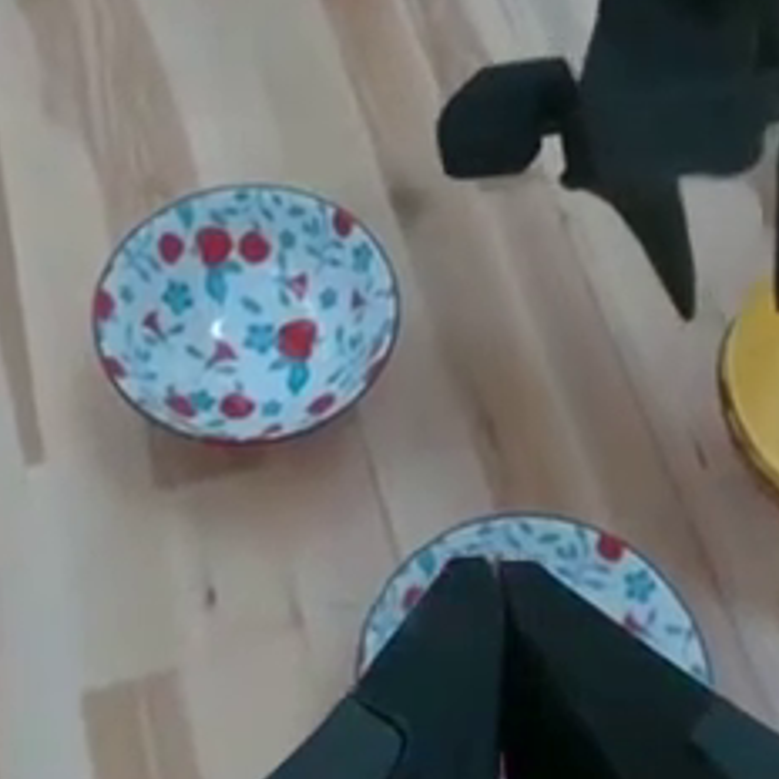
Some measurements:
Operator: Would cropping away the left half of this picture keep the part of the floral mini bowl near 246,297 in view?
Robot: no
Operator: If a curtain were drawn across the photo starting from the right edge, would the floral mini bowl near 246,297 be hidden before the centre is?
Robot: no
